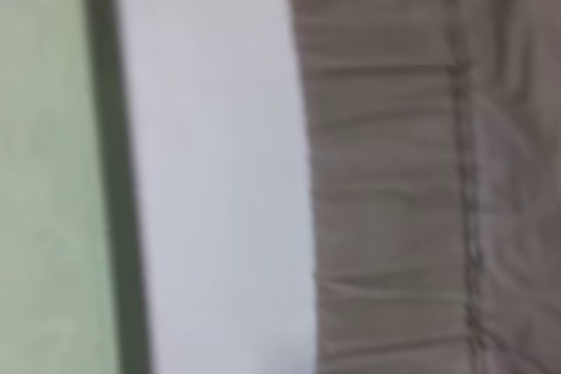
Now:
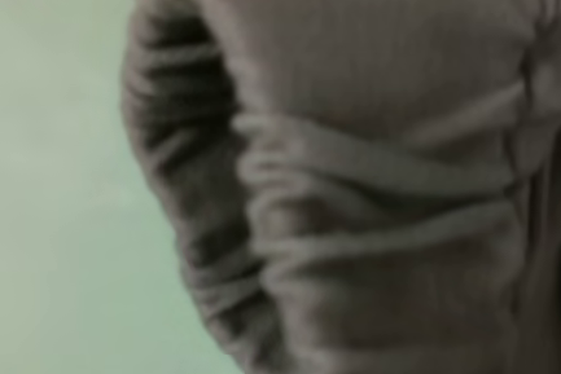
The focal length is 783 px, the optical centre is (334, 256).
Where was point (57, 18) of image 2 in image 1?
out of view
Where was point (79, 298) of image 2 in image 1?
out of view
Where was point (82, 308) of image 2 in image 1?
out of view
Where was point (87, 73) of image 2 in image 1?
out of view
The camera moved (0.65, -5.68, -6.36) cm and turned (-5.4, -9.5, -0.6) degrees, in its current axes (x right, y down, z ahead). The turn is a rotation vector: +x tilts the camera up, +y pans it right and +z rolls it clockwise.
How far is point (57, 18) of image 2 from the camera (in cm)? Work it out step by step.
Same point in image 1: out of view, so can't triangulate
Depth by eye ≈ 28.5 cm
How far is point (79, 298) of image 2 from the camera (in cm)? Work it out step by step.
Same point in image 1: out of view, so can't triangulate
Depth by eye ≈ 29.4 cm
